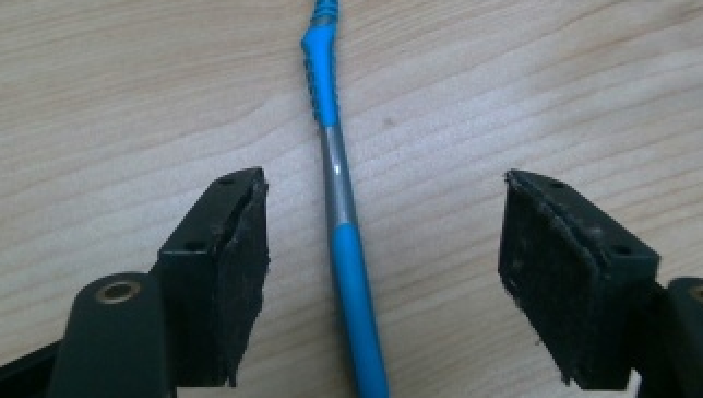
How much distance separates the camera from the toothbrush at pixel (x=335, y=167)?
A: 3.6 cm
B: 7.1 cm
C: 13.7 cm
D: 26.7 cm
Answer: C: 13.7 cm
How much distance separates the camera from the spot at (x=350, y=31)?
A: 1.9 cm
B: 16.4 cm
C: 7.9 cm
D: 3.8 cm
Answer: B: 16.4 cm
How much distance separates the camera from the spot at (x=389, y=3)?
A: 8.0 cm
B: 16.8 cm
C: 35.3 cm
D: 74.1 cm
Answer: B: 16.8 cm
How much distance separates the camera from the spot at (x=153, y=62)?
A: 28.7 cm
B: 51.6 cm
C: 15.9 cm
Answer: C: 15.9 cm
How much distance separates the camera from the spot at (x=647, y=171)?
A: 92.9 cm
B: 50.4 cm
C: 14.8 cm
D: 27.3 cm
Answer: C: 14.8 cm
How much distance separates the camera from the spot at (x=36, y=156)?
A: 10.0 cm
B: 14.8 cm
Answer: B: 14.8 cm
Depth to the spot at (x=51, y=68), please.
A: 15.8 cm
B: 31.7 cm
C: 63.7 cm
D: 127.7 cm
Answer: A: 15.8 cm
